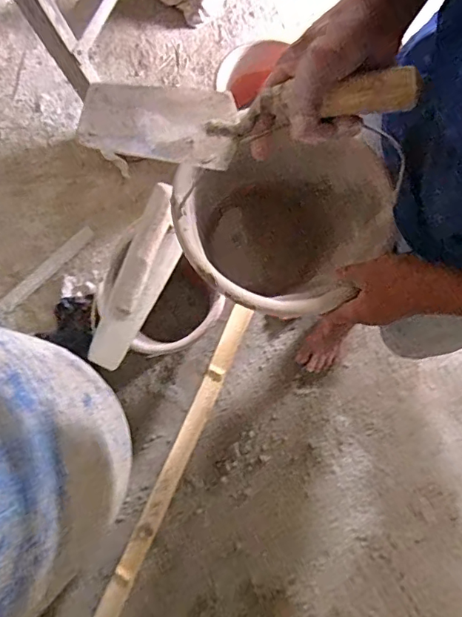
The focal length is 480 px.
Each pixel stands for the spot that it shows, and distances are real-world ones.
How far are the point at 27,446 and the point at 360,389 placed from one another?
84.4 centimetres

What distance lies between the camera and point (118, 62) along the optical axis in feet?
4.41

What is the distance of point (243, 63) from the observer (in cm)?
118.9

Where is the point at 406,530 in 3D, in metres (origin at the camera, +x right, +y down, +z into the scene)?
(0.391, 0.492, 1.134)

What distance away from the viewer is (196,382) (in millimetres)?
1199

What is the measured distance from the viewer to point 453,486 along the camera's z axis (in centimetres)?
114.3

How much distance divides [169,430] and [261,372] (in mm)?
259

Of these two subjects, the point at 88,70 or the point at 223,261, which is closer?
the point at 223,261

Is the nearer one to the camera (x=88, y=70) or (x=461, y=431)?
(x=461, y=431)

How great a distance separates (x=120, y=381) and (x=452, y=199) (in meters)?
0.90

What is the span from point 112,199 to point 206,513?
81.7cm

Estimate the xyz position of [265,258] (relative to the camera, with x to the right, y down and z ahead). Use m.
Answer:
(0.047, -0.070, 0.657)

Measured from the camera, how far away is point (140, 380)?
1.19 m

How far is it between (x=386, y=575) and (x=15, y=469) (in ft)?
3.09

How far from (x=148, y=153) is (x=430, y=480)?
1047 millimetres

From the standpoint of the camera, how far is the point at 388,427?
1173mm

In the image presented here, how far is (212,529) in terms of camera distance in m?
1.14

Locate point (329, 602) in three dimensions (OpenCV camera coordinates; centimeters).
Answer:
(21.5, 64.2, 112.5)

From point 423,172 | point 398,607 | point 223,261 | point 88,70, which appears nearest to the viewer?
point 423,172

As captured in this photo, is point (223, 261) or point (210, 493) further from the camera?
point (210, 493)

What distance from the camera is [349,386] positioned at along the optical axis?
119.0 centimetres

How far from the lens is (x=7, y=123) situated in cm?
130.7

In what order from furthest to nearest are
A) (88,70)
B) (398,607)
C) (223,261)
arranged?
(88,70), (398,607), (223,261)
